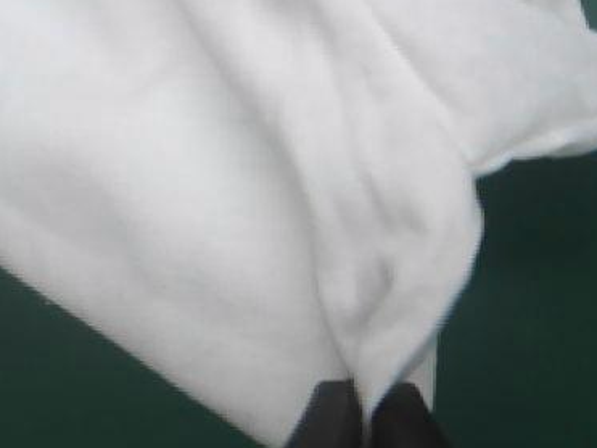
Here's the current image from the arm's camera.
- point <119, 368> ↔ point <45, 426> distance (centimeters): 3.4
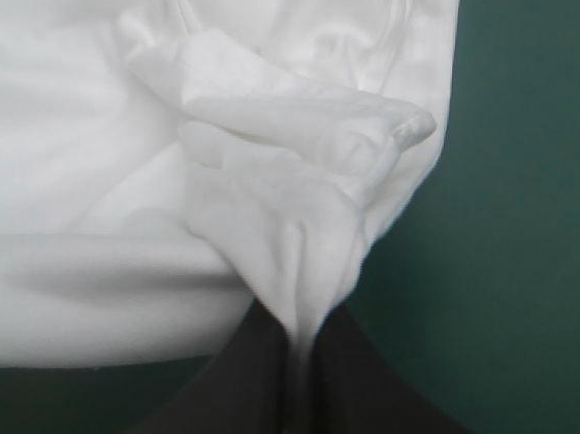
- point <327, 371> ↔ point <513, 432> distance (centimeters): 19.6
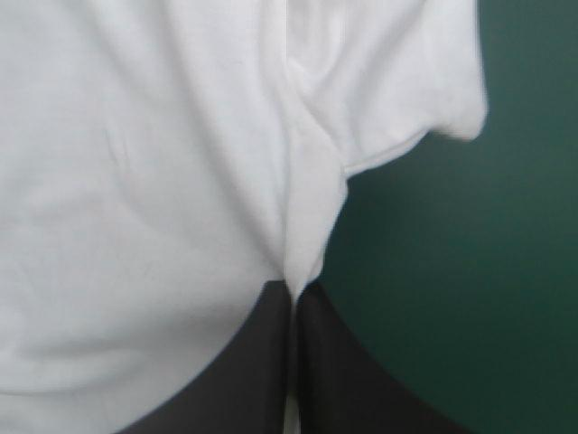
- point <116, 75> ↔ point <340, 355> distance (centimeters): 14.2
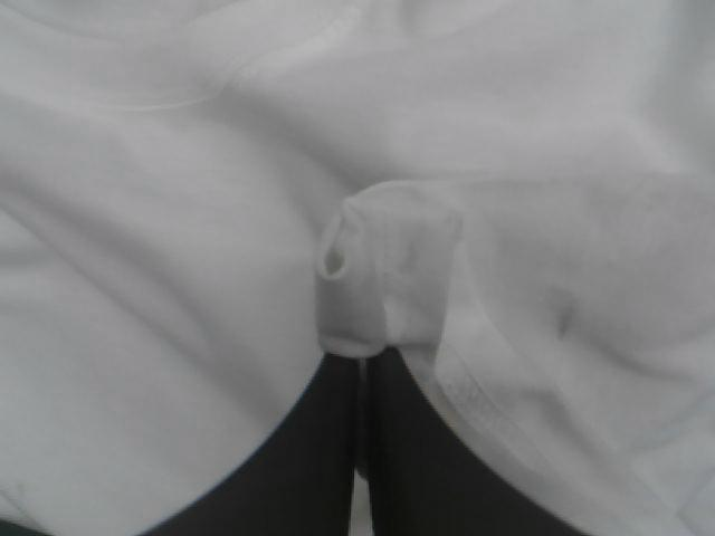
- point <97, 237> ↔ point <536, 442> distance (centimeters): 14.3
